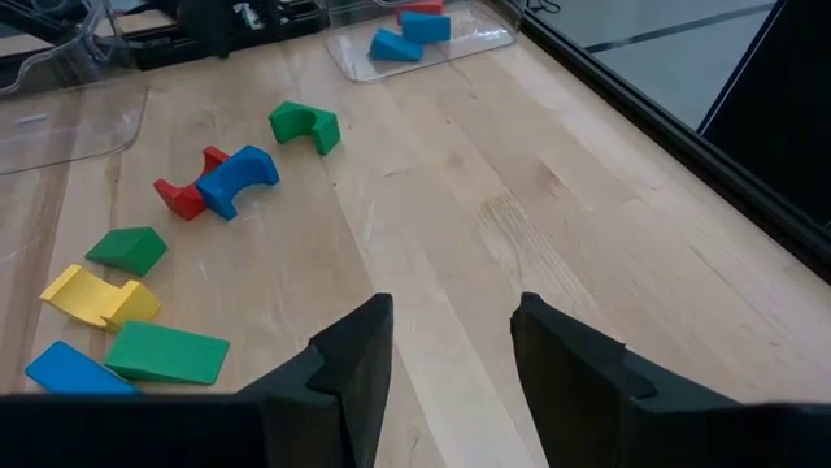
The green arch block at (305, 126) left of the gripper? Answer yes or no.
yes

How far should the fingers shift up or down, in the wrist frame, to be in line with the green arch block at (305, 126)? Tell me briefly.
Estimate: 0.010 m up.

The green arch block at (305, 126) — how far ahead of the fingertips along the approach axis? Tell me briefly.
0.332 m ahead.

